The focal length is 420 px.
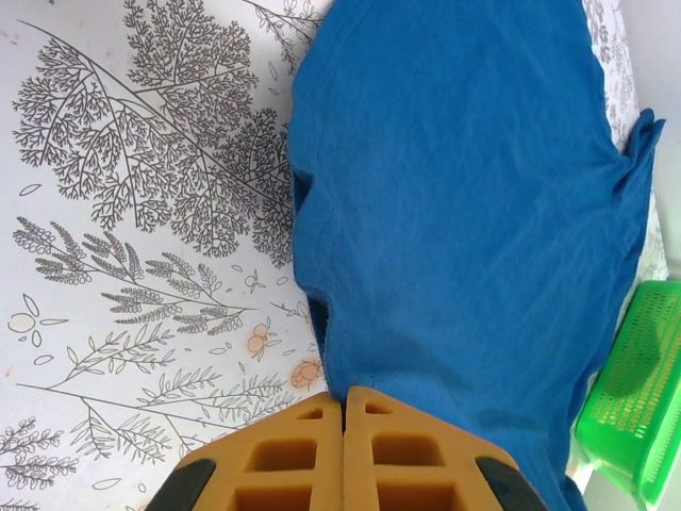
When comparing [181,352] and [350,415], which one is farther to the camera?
[181,352]

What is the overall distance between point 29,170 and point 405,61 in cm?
20.9

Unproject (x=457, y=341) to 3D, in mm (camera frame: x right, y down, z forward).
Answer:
(102, 72, 353)

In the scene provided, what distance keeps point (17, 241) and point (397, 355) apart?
22.8 cm

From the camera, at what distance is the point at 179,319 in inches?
7.89

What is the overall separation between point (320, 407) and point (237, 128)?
0.511 feet

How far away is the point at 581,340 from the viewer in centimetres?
53.3

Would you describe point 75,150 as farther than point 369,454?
Yes

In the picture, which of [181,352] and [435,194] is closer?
[181,352]

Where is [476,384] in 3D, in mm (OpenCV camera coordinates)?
(131, 121, 389)

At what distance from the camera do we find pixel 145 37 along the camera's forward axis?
0.168 m

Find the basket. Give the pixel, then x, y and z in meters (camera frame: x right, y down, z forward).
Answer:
(638, 405), at (0.432, 0.213, 0.590)

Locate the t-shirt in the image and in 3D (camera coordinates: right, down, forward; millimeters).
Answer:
(468, 213), at (105, -33, 330)

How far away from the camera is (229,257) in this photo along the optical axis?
211mm

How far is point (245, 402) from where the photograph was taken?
0.235 metres

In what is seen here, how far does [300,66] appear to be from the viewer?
214mm

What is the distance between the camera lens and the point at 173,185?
0.187m

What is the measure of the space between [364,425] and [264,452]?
18 millimetres

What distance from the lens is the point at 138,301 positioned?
18.7 cm
